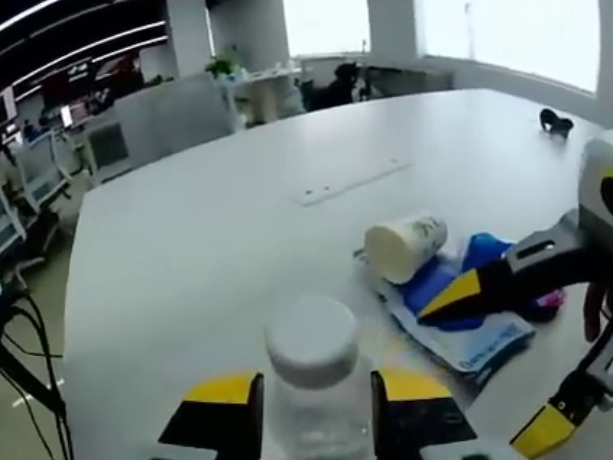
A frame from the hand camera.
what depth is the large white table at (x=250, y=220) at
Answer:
~0.504 m.
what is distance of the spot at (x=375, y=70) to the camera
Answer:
~2.663 m.
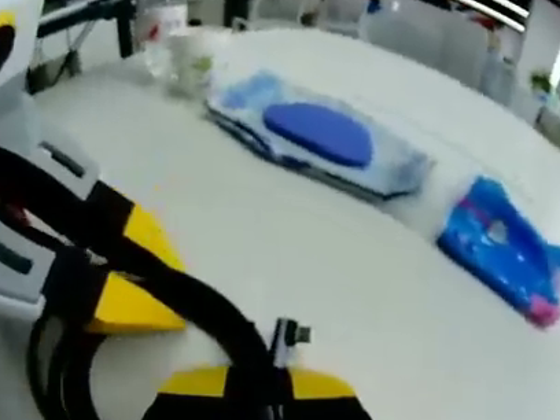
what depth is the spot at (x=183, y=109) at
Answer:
~0.296 m.
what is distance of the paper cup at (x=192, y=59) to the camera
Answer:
~0.283 m.
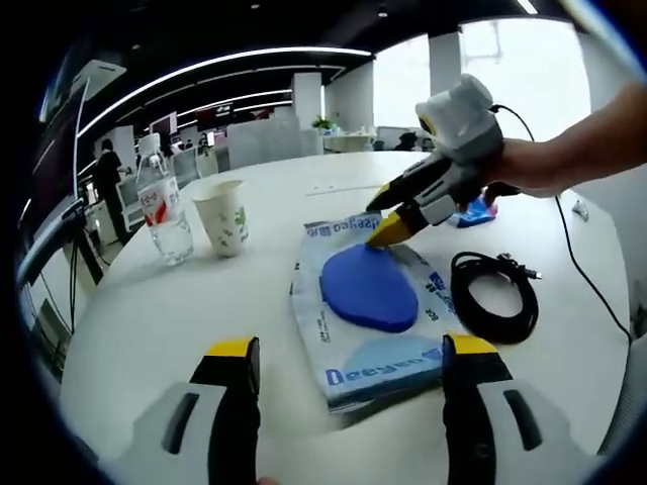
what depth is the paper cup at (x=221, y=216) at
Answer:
~0.207 m.
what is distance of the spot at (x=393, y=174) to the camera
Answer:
~0.569 m.
